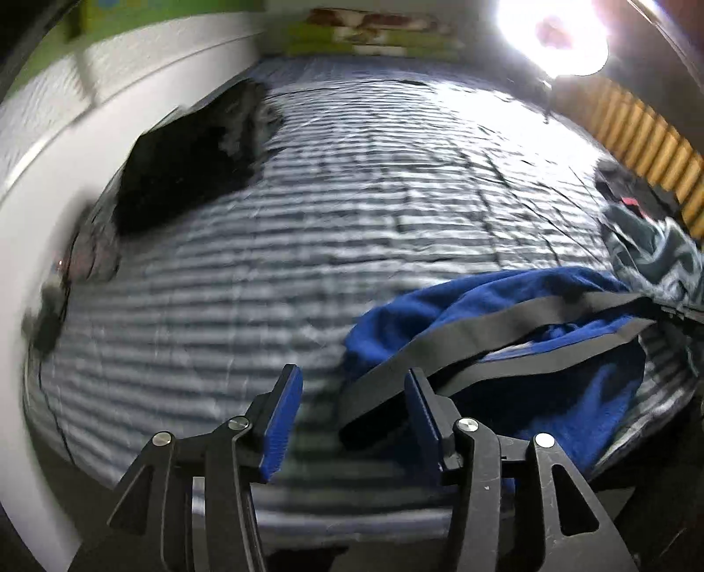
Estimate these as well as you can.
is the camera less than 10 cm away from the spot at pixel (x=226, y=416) no
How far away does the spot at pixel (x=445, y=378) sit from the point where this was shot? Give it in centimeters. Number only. 15.8
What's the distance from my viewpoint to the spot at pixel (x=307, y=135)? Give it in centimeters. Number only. 38.7
